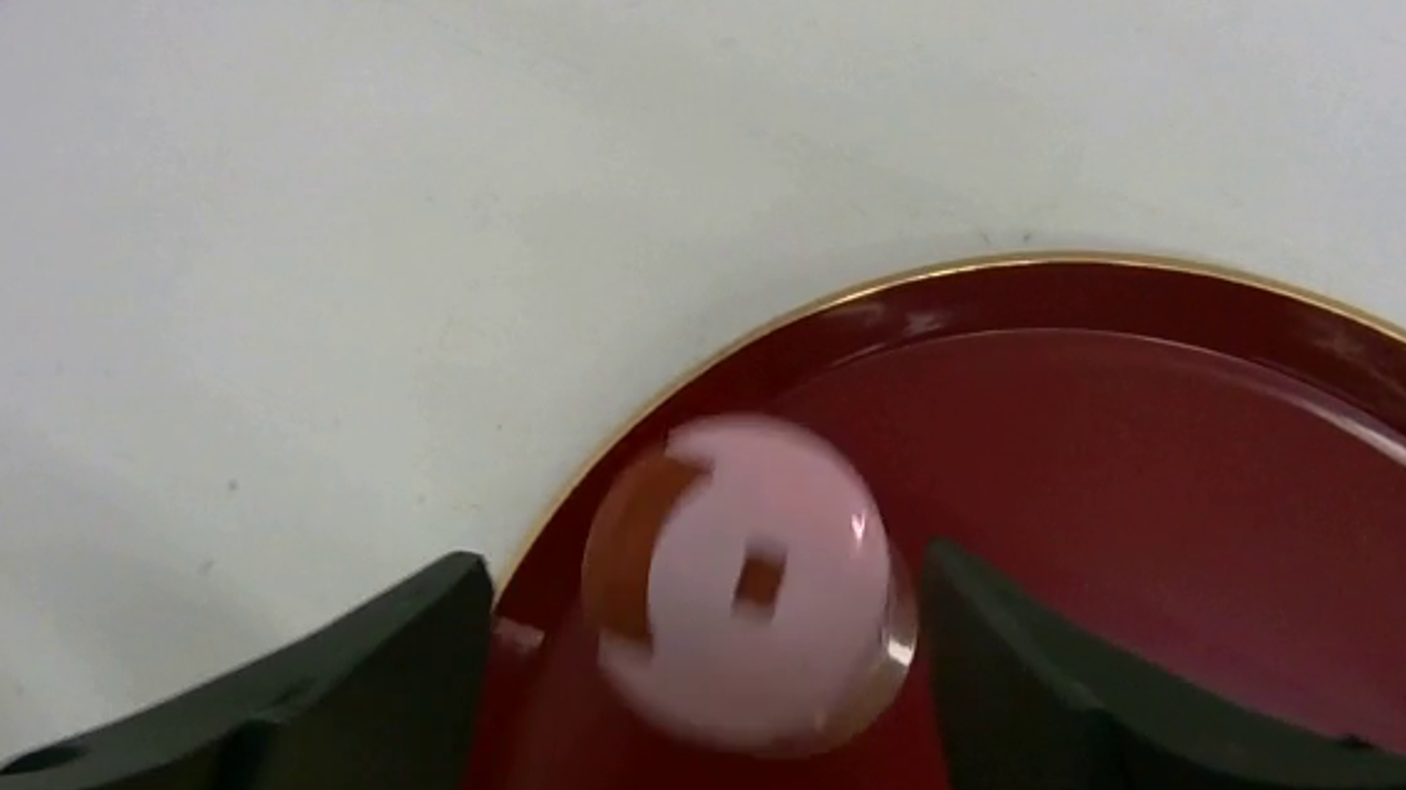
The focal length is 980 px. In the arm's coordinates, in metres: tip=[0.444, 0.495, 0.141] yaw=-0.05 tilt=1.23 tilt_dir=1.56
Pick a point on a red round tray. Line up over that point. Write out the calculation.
Red round tray: pixel (1258, 485)
Spot straight below the gripper: (702, 570)
Offset right in the picture ≈ 0.125 m
Offset up in the picture ≈ 0.039 m
Picture right, in the arm's axes = (cos(yaw), sin(yaw)) = (cos(-0.05), sin(-0.05)) = (0.999, -0.050)
Picture up, in the arm's axes = (-sin(yaw), cos(yaw)) = (0.050, 0.999)
Move = offset right · picture right + offset up · picture up = 0.125 · (0.999, -0.050) + 0.039 · (0.050, 0.999) = (0.127, 0.033) m
New position = tip + move = (0.444, 0.495) + (0.127, 0.033) = (0.571, 0.528) m
Length of the move = √(0.127² + 0.033²) = 0.131 m
Lined up before the move (within 0.02 m)? 0.131 ≥ 0.02, so no
